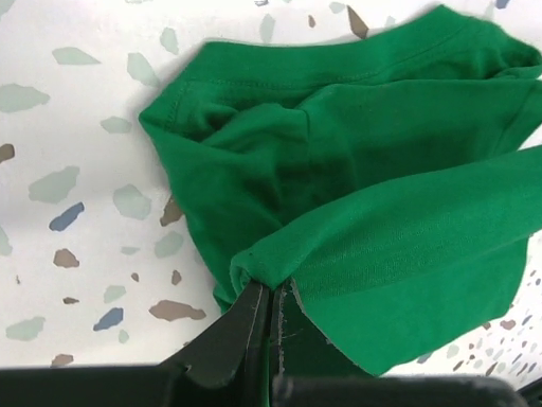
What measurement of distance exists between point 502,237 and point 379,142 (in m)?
0.080

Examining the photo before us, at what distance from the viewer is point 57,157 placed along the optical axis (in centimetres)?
16.8

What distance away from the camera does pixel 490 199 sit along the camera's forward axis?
6.30 inches

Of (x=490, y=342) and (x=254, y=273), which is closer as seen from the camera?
(x=254, y=273)

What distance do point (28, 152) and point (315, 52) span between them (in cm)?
12.9

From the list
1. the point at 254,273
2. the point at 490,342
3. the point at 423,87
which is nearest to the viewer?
the point at 254,273

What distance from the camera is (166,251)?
20.4cm

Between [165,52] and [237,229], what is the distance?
8.3 cm

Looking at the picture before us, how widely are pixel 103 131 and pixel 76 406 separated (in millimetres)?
156

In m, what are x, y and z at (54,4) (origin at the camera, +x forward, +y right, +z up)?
(0.149, -0.075, 0.069)

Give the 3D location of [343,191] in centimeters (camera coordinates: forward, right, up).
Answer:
(21.7, 3.8, 0.6)

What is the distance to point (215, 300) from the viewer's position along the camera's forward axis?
0.227 m

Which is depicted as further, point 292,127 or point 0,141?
point 292,127

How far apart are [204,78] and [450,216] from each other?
11.4 centimetres

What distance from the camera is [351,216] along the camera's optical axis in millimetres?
151

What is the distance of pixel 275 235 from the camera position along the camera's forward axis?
143 millimetres

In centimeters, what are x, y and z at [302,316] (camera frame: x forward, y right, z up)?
(10.0, 0.8, -2.8)

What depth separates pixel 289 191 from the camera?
8.07 inches

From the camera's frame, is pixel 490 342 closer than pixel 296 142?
No

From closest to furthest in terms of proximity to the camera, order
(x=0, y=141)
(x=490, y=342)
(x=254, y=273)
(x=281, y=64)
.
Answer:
(x=254, y=273) → (x=0, y=141) → (x=281, y=64) → (x=490, y=342)

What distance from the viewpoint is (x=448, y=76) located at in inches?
8.99

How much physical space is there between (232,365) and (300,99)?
0.146 metres

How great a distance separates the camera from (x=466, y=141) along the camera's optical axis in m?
0.241
